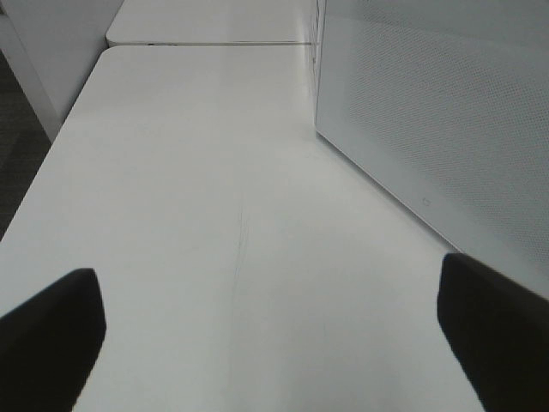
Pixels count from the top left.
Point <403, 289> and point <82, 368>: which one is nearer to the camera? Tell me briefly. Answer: Of point <403, 289> and point <82, 368>, the one in front from the camera's view is point <82, 368>.
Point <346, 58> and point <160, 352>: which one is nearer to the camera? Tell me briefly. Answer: Of point <346, 58> and point <160, 352>, the one in front from the camera's view is point <160, 352>.
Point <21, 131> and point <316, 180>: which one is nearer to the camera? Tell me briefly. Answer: Of point <21, 131> and point <316, 180>, the one in front from the camera's view is point <316, 180>.
